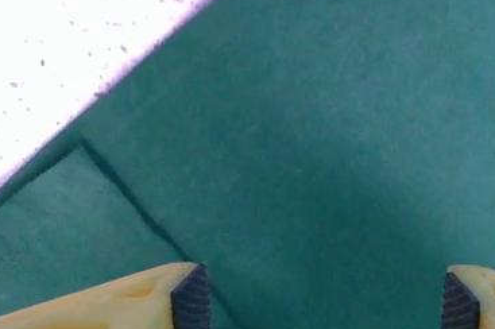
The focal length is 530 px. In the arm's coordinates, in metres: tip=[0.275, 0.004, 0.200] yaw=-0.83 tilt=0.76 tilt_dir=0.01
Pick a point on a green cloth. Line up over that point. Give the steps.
Green cloth: at (367, 122)
Where the gripper would land: (117, 188)
Gap right in the picture: about 0.148 m
Gap up in the picture: about 0.035 m
Picture right, in the arm's axes = (cos(yaw), sin(yaw)) = (cos(-0.83), sin(-0.83)) = (0.675, -0.738)
Picture up, in the arm's axes = (-sin(yaw), cos(yaw)) = (0.738, 0.675)
Move = gap right * picture right + gap up * picture up = 0.148 * (0.675, -0.738) + 0.035 * (0.738, 0.675) = (0.126, -0.086) m
Target = tip + move = (0.275, 0.004) + (0.126, -0.086) = (0.401, -0.082) m
Distance to move = sqrt(0.126^2 + (-0.086)^2) = 0.153 m
Lined up before the move (within 0.02 m)? 0.153 >= 0.02, so no
